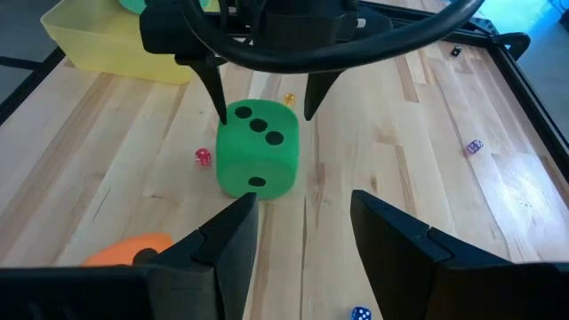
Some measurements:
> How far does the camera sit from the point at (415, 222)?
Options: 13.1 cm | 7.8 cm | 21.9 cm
7.8 cm
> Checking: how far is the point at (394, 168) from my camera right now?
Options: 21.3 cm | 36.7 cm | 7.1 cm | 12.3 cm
36.7 cm
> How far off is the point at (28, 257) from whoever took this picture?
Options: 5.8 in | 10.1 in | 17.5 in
10.1 in
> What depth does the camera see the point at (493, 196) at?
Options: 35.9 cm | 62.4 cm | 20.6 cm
35.9 cm
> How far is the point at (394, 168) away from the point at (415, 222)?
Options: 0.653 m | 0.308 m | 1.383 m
0.308 m
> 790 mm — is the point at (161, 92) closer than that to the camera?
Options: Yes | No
Yes
